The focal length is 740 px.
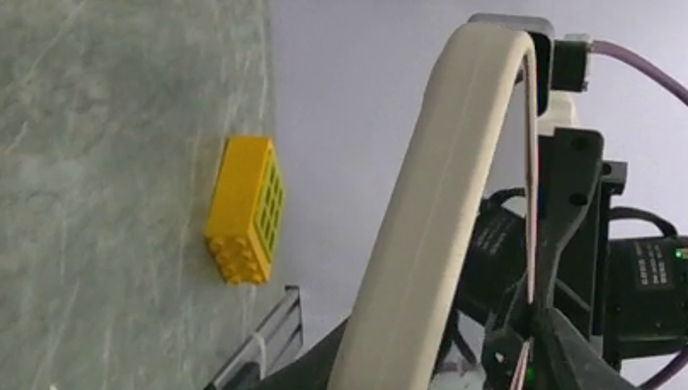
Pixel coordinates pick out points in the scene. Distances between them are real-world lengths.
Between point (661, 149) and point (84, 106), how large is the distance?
58.4cm

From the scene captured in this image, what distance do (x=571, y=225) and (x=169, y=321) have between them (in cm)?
30.5

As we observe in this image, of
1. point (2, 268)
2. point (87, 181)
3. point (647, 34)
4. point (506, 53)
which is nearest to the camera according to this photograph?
point (506, 53)

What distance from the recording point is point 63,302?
36.8cm

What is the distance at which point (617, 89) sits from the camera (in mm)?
740

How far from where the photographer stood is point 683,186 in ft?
2.47

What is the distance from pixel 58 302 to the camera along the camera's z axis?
364 millimetres

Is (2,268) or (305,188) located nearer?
(2,268)

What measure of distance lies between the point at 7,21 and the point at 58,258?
0.343 ft

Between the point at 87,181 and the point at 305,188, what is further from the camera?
the point at 305,188

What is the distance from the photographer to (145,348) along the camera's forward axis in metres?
0.45

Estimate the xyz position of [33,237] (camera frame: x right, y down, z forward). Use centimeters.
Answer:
(-13.0, 1.9, 34.7)

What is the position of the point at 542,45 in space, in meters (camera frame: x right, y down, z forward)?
(0.089, -0.067, 0.322)

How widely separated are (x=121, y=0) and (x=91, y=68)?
0.06 metres

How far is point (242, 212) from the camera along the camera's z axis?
560mm

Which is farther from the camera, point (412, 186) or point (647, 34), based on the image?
point (647, 34)

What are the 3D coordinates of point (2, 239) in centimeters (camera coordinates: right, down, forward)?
(-13.4, 1.8, 32.6)

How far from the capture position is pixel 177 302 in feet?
1.65

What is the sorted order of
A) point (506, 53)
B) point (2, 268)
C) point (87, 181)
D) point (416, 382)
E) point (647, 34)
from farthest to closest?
point (647, 34), point (87, 181), point (2, 268), point (506, 53), point (416, 382)

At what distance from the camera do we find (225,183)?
0.58 m

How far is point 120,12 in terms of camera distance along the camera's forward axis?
433 mm

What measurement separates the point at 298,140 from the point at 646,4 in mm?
388
